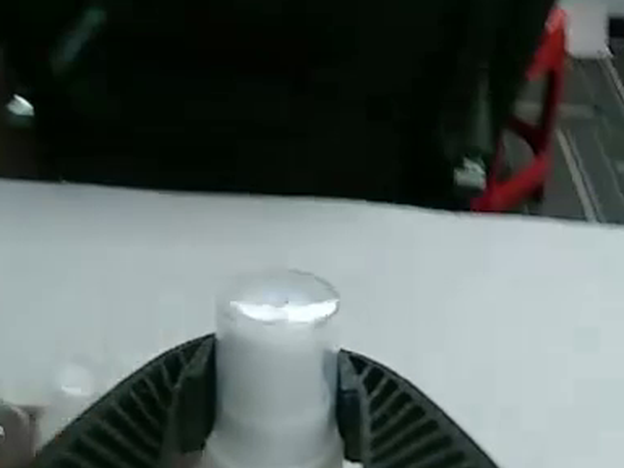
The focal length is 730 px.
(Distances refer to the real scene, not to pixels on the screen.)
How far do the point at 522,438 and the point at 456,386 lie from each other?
0.043 metres

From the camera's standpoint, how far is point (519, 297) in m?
0.447

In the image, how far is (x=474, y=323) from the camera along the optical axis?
1.419ft

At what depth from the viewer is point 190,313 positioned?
17.00 inches

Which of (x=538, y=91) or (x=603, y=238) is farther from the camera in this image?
(x=538, y=91)

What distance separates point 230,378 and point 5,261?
374 millimetres

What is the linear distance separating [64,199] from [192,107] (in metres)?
0.188

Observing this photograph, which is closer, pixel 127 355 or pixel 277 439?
pixel 277 439

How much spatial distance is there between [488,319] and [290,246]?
130 millimetres

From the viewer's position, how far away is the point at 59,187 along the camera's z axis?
1.638 feet

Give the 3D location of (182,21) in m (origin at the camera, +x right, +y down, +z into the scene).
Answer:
(-0.098, -0.161, 0.559)

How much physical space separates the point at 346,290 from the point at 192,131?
0.934 feet

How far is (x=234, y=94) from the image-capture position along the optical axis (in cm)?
63.2

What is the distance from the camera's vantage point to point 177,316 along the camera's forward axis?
1.414 ft

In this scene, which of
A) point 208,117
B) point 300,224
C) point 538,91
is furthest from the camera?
point 538,91

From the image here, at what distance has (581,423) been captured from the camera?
0.391 meters

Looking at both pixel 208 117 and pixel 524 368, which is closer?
pixel 524 368

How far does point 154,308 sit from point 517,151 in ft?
3.741

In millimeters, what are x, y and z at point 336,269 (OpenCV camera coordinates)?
(15, 22, 456)

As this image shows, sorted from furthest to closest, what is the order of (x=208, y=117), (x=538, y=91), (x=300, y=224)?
(x=538, y=91)
(x=208, y=117)
(x=300, y=224)

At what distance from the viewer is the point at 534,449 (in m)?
0.380

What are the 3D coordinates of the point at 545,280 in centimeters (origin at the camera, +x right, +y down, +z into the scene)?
(14.5, 2.9, 45.6)

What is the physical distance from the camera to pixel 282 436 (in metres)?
0.127
